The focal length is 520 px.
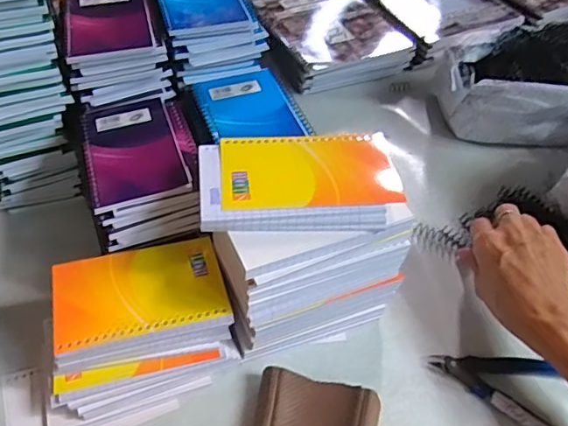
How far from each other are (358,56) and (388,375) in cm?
40.9

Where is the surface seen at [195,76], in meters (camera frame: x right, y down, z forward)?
(-0.089, -0.138, 0.513)

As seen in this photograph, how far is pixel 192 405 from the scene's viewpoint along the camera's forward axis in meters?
0.411

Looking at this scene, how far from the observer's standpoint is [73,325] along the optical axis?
0.367 metres

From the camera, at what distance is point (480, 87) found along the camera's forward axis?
23.15 inches

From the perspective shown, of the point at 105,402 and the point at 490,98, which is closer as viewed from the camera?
the point at 105,402

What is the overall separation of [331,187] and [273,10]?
45.3cm

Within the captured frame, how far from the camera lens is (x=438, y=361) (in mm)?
446

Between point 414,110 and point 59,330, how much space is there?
510mm

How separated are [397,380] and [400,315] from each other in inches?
2.51

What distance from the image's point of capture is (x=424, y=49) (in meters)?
0.714

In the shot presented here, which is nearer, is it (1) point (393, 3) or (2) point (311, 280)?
(2) point (311, 280)

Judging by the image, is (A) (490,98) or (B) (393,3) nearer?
(A) (490,98)

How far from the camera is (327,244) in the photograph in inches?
14.51

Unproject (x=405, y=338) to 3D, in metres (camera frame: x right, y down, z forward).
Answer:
(0.103, 0.108, 0.465)

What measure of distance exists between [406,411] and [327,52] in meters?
0.443

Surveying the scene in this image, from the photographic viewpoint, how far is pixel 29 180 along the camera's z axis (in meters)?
0.515

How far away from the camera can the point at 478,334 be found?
473 mm

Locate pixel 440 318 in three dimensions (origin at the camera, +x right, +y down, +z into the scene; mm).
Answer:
(137, 94, 483)

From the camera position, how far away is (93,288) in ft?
1.283

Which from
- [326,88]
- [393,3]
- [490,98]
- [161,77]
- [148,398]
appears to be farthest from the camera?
[393,3]

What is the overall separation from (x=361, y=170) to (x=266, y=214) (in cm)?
8.4

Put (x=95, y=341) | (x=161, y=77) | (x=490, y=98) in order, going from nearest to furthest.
1. (x=95, y=341)
2. (x=161, y=77)
3. (x=490, y=98)
